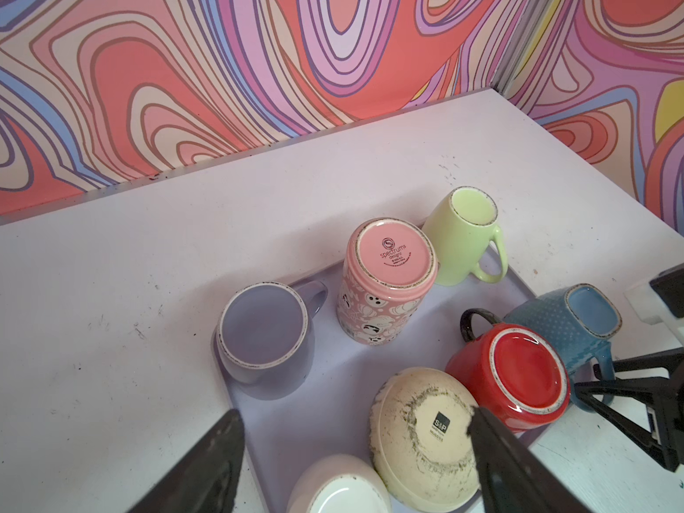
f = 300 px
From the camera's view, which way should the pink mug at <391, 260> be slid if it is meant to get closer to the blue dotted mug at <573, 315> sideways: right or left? right
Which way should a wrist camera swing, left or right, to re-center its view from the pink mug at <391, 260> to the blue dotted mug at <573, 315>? right
